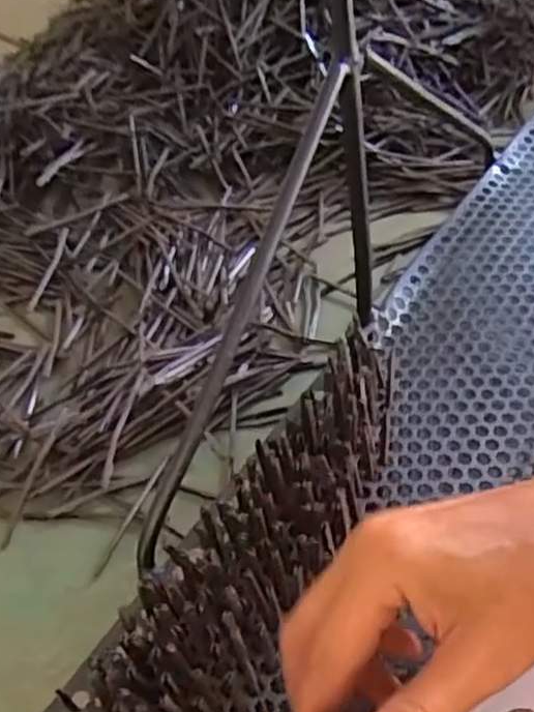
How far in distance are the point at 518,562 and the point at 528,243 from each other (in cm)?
34.0

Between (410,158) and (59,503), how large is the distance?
459mm

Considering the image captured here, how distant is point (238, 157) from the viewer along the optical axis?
74.5 centimetres

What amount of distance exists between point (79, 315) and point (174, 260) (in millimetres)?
93

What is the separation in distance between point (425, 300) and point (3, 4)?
0.90 metres

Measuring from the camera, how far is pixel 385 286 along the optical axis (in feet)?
2.01

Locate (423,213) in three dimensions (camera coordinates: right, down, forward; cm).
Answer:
(14.7, -12.0, 67.6)

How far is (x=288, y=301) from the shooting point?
1.983 feet

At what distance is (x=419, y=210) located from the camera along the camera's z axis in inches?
27.35

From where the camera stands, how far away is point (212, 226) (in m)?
0.68

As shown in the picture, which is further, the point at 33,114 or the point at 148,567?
the point at 33,114

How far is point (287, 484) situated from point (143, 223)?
39.0 centimetres

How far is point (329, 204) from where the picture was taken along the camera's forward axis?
69.9 cm

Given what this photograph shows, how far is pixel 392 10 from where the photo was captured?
820 millimetres

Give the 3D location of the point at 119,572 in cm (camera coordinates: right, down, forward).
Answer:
(-9.1, 13.8, 43.2)

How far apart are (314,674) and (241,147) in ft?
2.00

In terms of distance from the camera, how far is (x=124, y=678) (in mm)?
259

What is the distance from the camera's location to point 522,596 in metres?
0.20

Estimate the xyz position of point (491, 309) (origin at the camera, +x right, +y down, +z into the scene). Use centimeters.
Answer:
(14.2, -2.5, 44.5)
